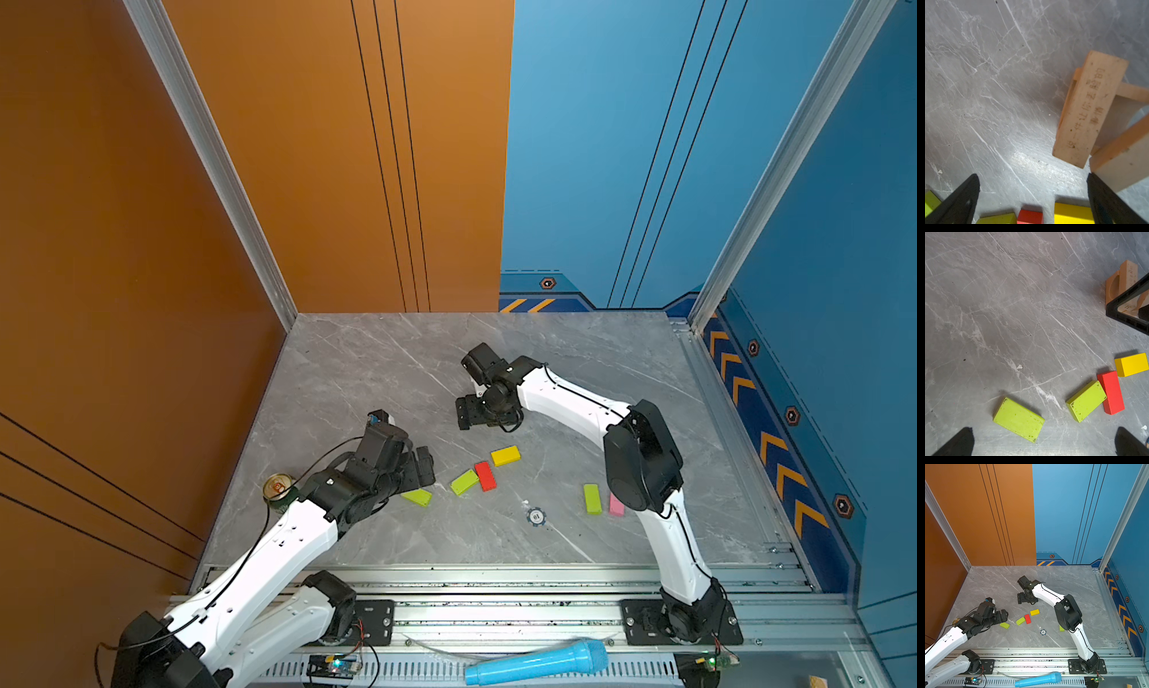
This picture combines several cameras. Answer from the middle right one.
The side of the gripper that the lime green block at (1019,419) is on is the left.
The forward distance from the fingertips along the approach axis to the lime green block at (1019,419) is 0.069 m.
